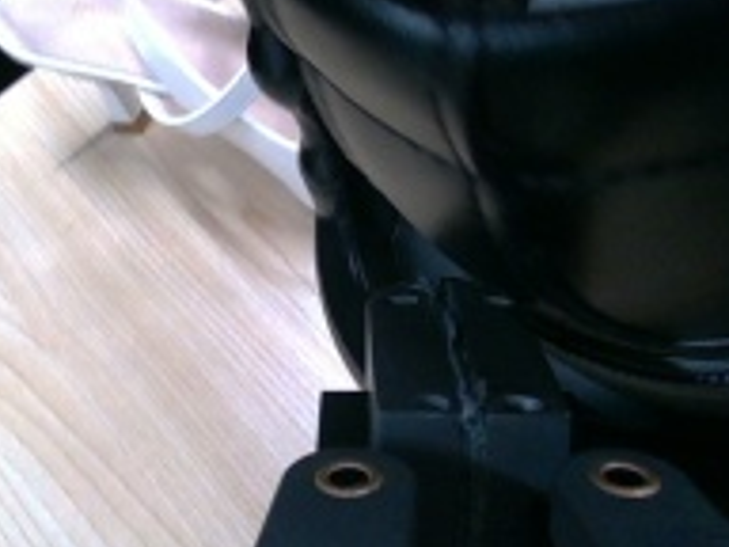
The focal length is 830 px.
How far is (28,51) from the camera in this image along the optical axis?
0.310 metres

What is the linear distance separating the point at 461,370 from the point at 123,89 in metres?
0.306

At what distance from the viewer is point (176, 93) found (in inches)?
11.54

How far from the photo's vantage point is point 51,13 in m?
0.318

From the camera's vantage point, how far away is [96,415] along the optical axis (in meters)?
0.293

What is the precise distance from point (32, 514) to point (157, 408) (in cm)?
5.5

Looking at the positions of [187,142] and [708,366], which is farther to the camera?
[187,142]

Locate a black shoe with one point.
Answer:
(708, 134)

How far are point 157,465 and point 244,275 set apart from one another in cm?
7.6

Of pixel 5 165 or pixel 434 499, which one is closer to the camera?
pixel 434 499

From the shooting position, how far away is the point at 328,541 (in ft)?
0.212

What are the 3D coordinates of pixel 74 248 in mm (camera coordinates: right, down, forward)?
(-119, -10, 340)

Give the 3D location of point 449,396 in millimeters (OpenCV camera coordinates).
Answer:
(9, 13, 84)

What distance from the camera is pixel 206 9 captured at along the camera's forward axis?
32.1cm

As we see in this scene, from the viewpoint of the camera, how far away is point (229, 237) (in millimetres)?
321

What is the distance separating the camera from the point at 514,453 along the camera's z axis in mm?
81

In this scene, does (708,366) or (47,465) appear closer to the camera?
(708,366)

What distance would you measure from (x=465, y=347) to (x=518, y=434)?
1.5 cm
